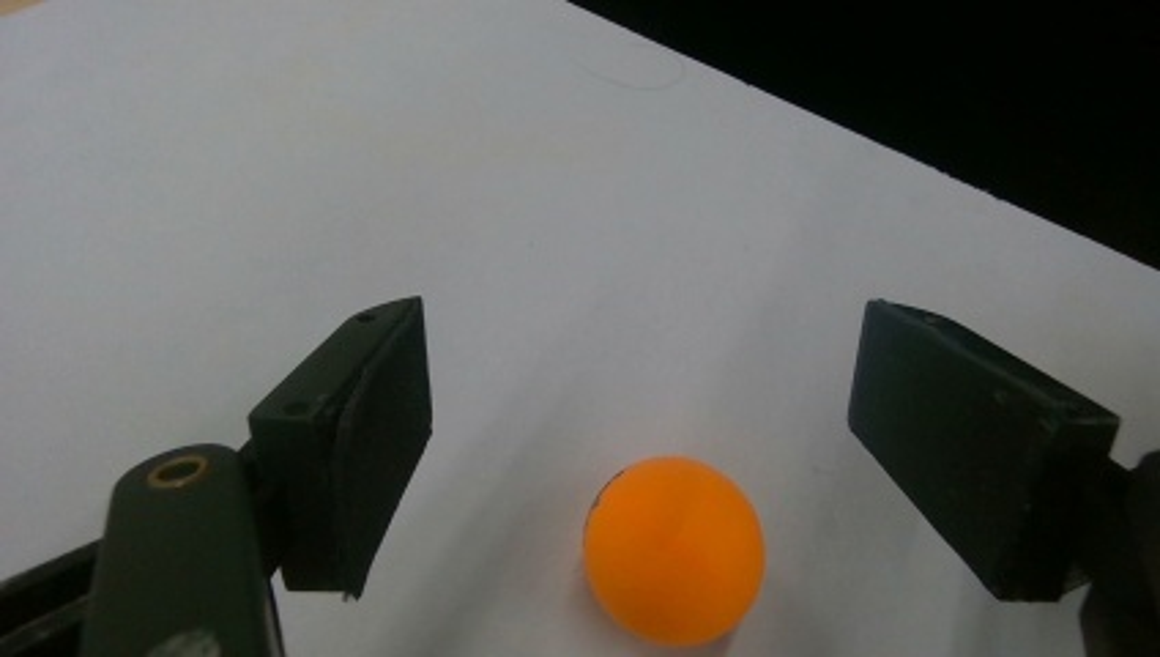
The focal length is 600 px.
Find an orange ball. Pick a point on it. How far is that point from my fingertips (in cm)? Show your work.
Where the fingertips would meet: pixel (633, 339), depth ~ 11.2 cm
Orange ball: pixel (674, 546), depth ~ 11.8 cm
Forward = object depth - fingertip depth = 11.8 - 11.2 = 0.6 cm
Right of the fingertips ~ 0.9 cm
Down from the fingertips ~ 4.1 cm
Straight-line distance = sqrt(forward**2 + right**2 + down**2) = sqrt(0.6**2 + 0.9**2 + 4.1**2) = 4.2 cm
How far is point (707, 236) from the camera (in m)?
0.221
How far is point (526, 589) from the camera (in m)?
0.142
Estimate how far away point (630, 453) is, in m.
0.167
